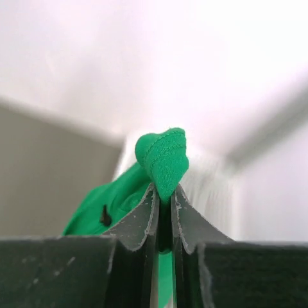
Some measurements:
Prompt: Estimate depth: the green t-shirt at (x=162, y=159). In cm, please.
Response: about 12.9 cm

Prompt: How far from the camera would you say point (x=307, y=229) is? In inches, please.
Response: about 13.7 in

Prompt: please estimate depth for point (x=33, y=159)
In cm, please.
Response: about 56.2 cm

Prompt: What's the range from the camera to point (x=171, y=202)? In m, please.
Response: about 0.112 m

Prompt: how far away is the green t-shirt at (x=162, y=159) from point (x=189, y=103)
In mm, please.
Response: about 364 mm

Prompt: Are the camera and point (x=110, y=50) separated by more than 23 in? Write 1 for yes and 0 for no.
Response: 0

